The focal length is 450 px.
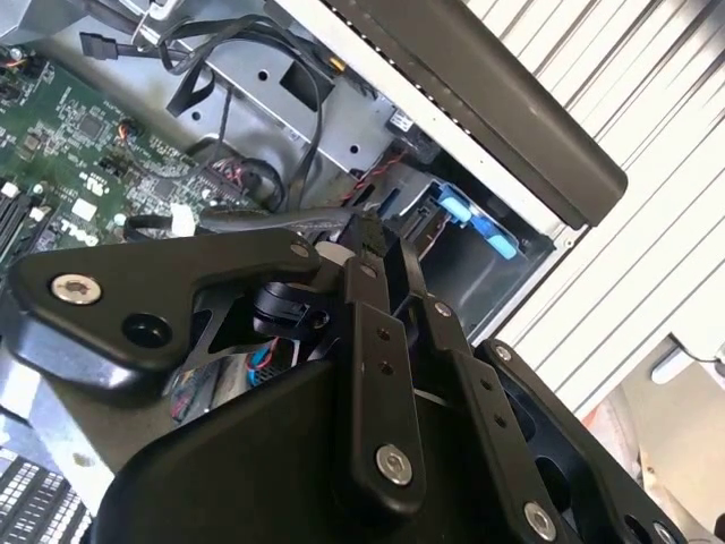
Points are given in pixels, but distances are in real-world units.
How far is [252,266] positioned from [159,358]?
0.112ft

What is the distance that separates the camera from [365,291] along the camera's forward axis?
10.9 centimetres

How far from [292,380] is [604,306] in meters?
0.43

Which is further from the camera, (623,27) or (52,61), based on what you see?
(623,27)

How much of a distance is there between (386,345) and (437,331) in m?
0.03

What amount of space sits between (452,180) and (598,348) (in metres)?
0.33

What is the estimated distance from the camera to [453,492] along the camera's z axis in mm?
74

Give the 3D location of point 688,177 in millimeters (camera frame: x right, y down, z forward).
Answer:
(291, -84, 395)

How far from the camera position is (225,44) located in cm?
22.3

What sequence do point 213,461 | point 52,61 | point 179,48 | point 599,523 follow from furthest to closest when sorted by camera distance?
1. point 52,61
2. point 179,48
3. point 599,523
4. point 213,461

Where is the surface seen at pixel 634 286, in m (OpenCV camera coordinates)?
(0.265, 0.015, 0.432)

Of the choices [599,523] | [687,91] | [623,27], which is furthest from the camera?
[687,91]

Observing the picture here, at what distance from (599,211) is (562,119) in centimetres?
4.6

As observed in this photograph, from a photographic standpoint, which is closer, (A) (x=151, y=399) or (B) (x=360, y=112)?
(A) (x=151, y=399)

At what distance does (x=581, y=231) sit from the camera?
212 mm

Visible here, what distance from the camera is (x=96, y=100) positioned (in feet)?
0.96

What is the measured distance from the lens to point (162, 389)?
2.72 inches

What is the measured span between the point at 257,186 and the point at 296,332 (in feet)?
0.80

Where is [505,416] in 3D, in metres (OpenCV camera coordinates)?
(0.028, 0.028, 0.087)

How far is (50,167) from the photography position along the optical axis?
30.1 centimetres

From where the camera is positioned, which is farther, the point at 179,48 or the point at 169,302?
the point at 179,48

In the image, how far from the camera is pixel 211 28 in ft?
0.68

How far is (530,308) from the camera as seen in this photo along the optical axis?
1.386 feet
